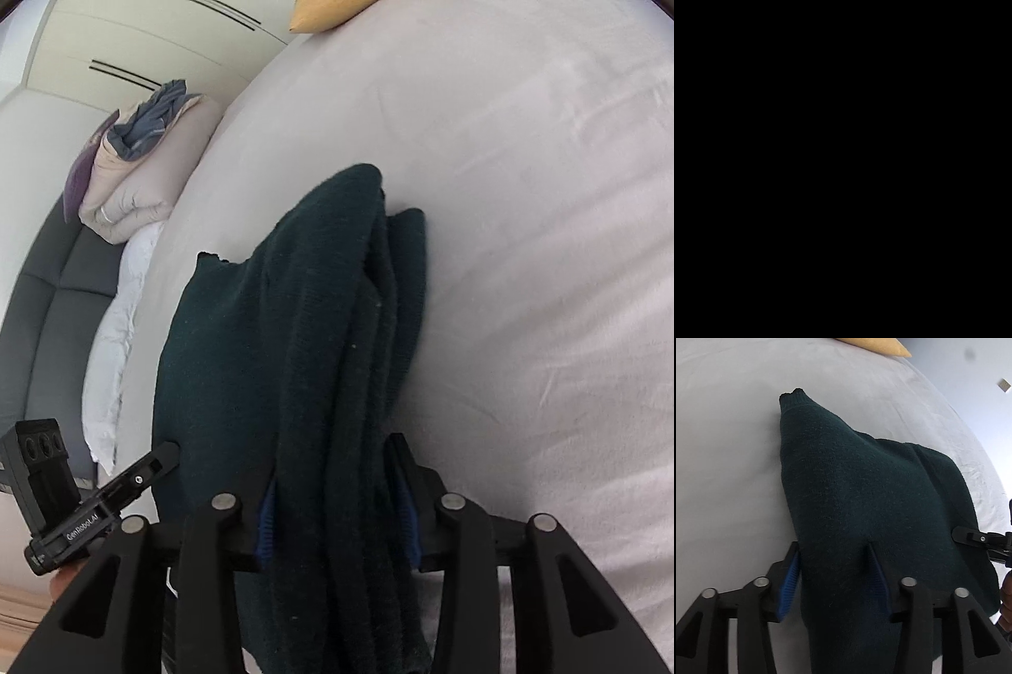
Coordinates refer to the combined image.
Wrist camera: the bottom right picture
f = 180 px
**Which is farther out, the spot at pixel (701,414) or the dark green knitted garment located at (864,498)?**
the spot at pixel (701,414)

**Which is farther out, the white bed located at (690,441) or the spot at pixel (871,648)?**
the white bed located at (690,441)

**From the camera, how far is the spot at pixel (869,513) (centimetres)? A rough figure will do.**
13 cm

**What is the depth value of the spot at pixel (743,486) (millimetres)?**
150 mm

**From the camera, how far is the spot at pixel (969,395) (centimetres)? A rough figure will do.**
115 cm

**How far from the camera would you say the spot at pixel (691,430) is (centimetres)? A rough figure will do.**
15 cm

